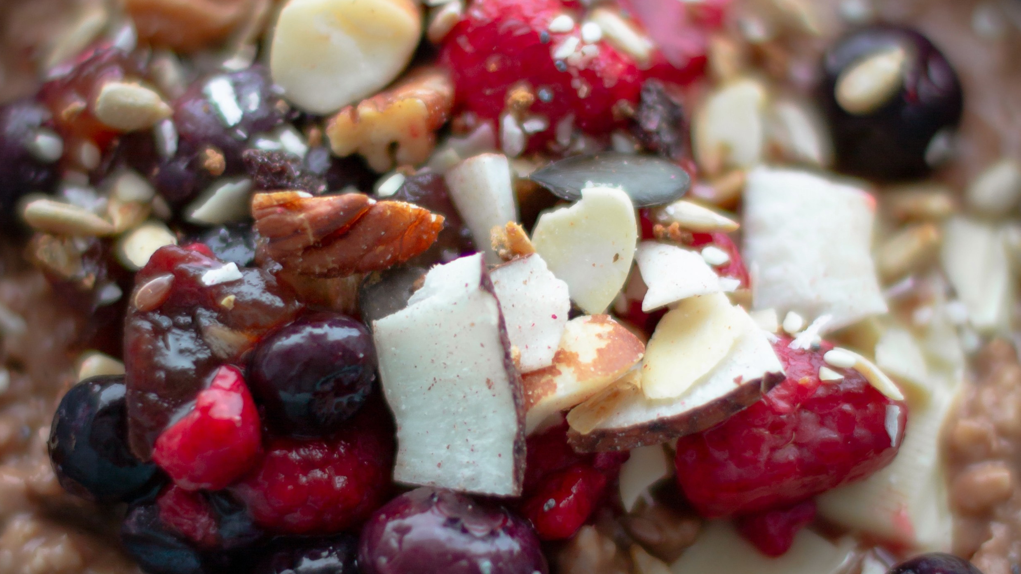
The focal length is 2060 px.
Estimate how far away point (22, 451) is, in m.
0.18
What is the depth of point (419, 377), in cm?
17.0
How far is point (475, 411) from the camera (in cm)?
16.8
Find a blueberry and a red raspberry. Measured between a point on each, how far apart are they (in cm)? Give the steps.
Blueberry: at (451, 571), depth ≈ 16.2 cm
Red raspberry: at (790, 441), depth ≈ 17.5 cm
Gap in the image plane ≈ 3.0 cm
Depth gap = 17.5 - 16.2 = 1.3 cm
Total distance = √(gap in the image plane² + depth gap²) = √(3.0² + 1.3²) = 3.3 cm
